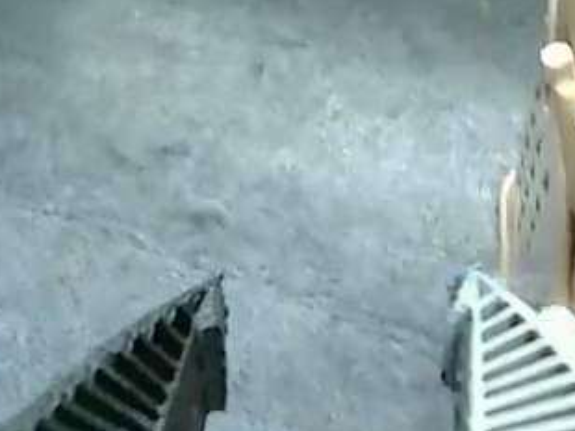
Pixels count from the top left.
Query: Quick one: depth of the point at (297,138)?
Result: Estimated at 34 cm.
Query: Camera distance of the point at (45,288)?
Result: It's about 33 cm away.
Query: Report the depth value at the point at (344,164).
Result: 33 cm, roughly.
